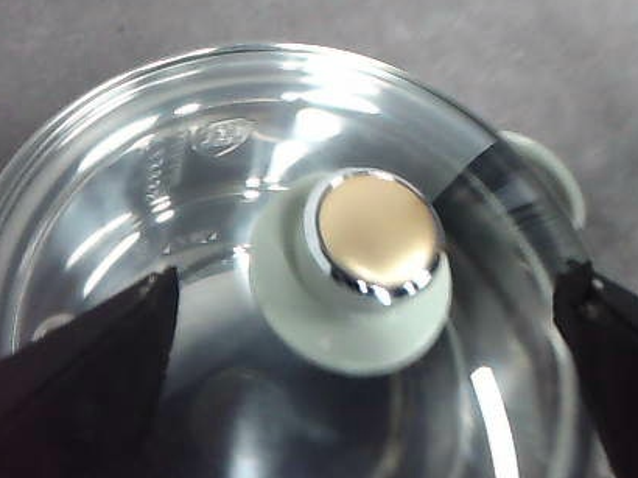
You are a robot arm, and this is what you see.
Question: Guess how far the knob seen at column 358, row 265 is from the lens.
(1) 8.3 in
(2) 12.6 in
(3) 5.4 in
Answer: (1) 8.3 in

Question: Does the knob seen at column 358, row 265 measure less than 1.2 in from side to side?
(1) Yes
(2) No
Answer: (2) No

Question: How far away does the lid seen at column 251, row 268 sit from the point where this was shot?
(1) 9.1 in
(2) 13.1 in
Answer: (1) 9.1 in

